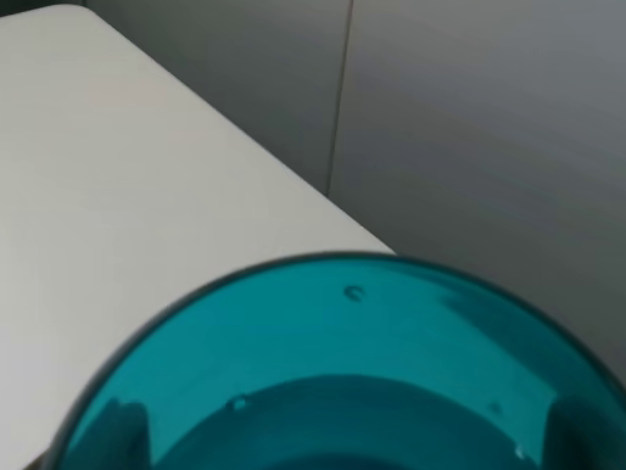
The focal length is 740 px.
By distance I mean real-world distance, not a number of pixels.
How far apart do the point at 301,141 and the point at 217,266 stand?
0.884 ft

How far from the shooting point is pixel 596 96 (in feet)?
1.488

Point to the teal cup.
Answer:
[361, 410]

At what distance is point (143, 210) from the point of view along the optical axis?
471 millimetres

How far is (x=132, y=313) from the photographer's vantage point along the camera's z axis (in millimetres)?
411

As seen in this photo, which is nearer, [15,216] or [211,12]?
[15,216]

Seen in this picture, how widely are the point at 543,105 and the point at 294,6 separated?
9.24 inches

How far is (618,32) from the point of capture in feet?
1.400

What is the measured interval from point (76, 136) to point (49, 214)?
3.13 inches

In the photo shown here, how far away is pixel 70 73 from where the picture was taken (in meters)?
0.573

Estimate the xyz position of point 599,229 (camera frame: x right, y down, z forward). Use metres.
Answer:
(0.190, -0.004, 0.491)

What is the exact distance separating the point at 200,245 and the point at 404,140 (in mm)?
211

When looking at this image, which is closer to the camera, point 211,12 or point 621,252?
point 621,252

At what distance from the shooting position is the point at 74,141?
0.514m

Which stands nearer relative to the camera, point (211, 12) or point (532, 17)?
point (532, 17)

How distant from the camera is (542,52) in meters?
0.467

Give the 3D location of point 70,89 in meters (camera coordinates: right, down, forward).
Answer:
(-0.180, -0.108, 0.557)

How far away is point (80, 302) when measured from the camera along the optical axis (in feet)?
1.357
